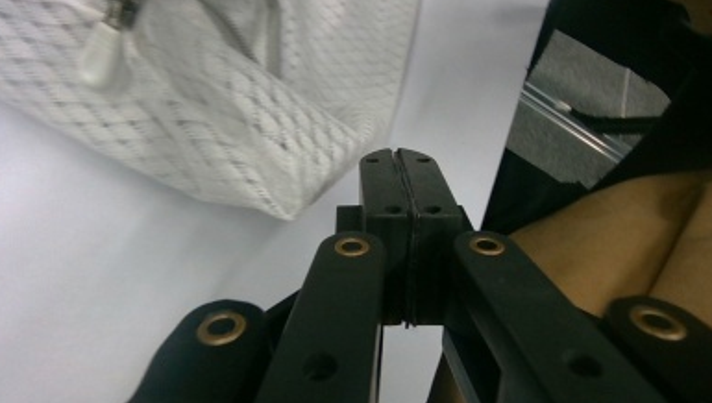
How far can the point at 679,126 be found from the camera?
0.978 ft

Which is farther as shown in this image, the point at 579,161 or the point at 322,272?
the point at 579,161

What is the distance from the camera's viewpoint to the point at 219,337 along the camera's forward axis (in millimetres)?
59

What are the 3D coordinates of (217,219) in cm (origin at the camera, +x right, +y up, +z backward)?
(-5.0, -0.6, -14.5)

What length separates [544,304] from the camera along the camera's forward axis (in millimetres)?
61

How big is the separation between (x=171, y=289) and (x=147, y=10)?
0.309 ft

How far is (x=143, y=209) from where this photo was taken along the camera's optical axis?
139 mm

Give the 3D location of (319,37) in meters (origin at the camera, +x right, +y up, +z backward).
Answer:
(-0.016, 0.070, -0.172)

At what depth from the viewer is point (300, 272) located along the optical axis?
146 millimetres

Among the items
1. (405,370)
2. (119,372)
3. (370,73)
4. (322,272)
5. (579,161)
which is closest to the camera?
(322,272)

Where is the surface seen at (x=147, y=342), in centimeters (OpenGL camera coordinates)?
(-6.4, -4.3, -12.4)

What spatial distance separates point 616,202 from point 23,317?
299mm

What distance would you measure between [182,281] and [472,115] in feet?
0.50

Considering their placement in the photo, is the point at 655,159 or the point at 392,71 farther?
the point at 655,159

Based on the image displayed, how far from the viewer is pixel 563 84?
1215mm

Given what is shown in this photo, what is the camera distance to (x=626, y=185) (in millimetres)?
268

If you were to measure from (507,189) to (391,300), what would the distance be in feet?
0.78

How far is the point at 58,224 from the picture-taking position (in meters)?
0.13

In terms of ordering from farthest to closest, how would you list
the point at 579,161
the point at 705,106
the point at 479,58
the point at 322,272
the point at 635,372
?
the point at 579,161 → the point at 705,106 → the point at 479,58 → the point at 322,272 → the point at 635,372

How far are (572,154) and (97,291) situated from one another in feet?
3.94

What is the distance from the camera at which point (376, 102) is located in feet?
0.60

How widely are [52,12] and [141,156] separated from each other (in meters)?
0.05

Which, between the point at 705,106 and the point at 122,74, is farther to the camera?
the point at 705,106
